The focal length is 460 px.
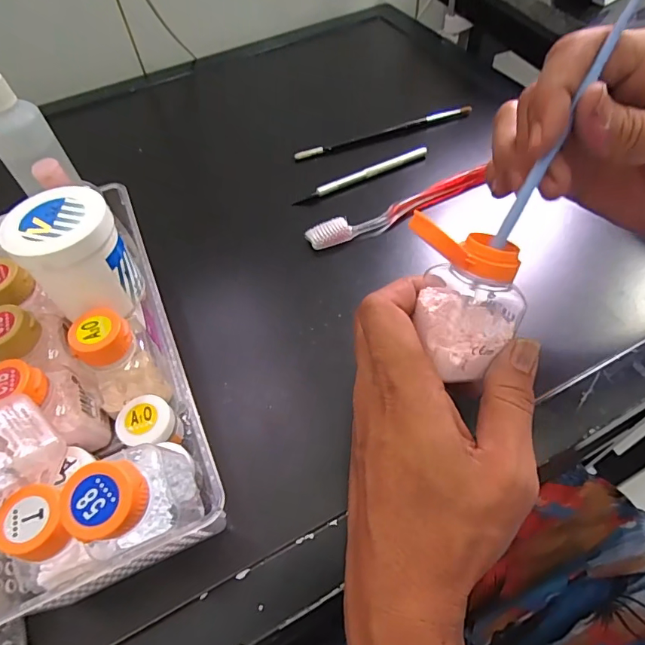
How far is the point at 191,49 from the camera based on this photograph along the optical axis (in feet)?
1.830

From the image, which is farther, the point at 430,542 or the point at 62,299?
the point at 62,299

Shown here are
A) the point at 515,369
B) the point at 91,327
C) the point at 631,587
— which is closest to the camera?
the point at 515,369

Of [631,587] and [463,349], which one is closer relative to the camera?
[463,349]

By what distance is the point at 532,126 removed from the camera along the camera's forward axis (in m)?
0.204

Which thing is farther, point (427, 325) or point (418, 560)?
point (427, 325)

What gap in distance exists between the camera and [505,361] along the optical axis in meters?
0.224

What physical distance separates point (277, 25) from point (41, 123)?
1.182 feet

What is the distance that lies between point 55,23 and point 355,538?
0.621 m

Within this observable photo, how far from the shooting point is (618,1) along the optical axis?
446mm

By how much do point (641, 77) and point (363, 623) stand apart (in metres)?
0.272

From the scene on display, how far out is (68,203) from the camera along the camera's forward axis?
9.90 inches

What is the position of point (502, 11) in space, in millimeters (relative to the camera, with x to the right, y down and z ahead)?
(199, -345, 509)

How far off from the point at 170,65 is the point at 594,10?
0.471 metres

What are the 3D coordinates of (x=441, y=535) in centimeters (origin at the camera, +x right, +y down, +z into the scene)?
(4.9, 8.9, 19.1)

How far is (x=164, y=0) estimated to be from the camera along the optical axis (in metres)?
0.506

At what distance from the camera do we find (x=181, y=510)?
0.239 meters

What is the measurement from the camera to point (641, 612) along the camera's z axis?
0.325 meters

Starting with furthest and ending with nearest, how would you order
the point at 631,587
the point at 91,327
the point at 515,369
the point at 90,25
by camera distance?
the point at 90,25, the point at 631,587, the point at 91,327, the point at 515,369

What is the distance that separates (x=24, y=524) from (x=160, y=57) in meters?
0.549

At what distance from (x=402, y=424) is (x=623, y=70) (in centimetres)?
18.7

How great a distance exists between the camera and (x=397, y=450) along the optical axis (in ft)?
0.664

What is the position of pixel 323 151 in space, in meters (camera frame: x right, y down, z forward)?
(0.001, -0.169, 0.451)
